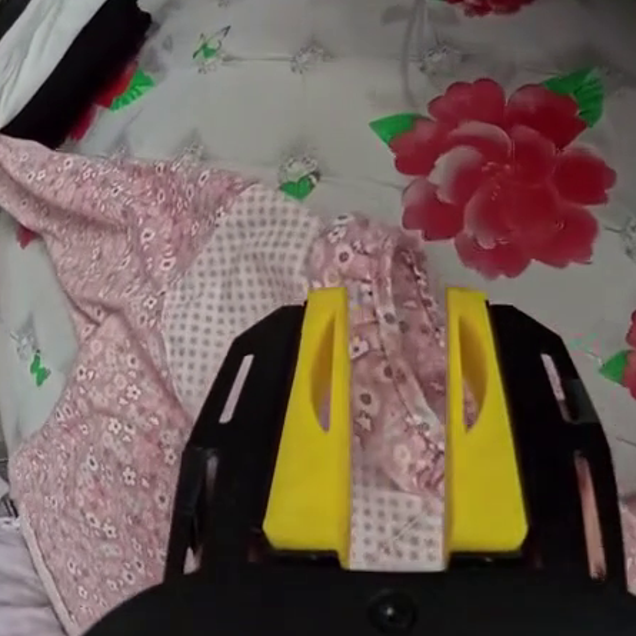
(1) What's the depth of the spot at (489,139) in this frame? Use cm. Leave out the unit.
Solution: 22.5
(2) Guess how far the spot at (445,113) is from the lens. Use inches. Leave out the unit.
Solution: 9.5
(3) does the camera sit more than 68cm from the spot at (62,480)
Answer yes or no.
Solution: no
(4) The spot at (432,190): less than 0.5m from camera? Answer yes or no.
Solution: yes
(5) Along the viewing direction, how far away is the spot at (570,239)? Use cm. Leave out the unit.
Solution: 19.5
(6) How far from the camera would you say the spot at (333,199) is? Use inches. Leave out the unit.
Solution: 10.4
